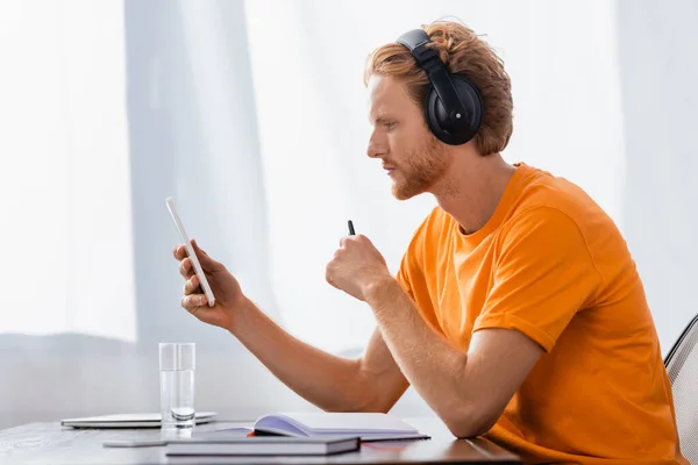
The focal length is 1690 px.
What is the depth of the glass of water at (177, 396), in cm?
253.4
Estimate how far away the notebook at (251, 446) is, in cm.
209.6
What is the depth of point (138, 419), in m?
2.626
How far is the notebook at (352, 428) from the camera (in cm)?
225.5
